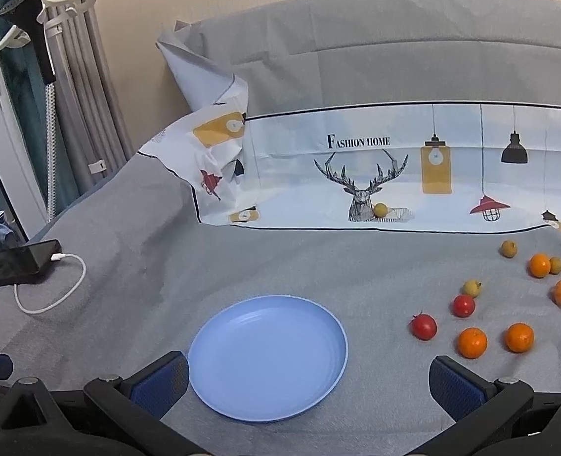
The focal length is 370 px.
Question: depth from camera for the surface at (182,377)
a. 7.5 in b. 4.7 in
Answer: b. 4.7 in

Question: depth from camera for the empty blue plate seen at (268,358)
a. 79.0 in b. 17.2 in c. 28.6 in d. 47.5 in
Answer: b. 17.2 in

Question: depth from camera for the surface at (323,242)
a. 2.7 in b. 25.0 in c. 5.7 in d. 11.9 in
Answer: b. 25.0 in

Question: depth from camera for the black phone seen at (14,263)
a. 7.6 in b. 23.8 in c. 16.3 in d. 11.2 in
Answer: c. 16.3 in

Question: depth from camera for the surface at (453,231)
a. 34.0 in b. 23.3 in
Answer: b. 23.3 in

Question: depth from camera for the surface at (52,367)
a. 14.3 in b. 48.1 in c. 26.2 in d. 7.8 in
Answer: a. 14.3 in

